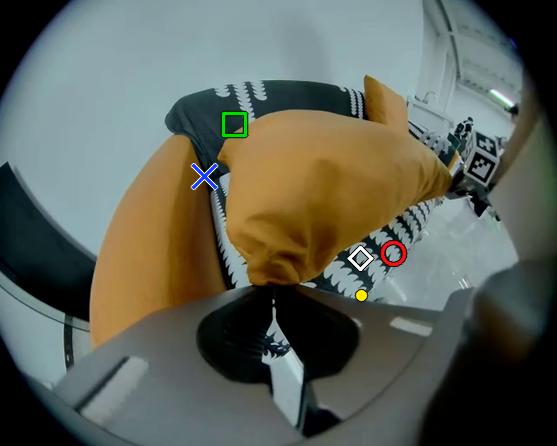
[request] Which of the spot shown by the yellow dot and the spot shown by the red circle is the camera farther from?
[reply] spot shown by the red circle
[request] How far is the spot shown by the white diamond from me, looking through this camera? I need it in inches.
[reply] 8.7
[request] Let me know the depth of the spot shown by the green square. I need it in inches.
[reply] 14.9
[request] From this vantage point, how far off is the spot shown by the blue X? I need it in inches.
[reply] 16.0
